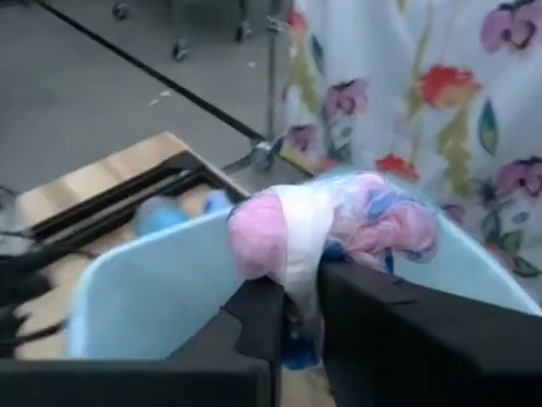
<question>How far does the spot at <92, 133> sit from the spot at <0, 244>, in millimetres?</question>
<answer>1962 millimetres</answer>
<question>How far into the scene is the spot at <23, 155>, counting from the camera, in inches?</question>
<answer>86 inches</answer>
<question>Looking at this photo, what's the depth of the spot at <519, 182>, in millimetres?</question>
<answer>1157 millimetres</answer>
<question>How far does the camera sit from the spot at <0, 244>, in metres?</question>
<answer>0.57 metres</answer>
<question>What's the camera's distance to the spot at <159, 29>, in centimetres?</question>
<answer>356 centimetres</answer>
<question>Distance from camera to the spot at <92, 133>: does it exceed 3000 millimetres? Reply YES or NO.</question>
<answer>NO</answer>
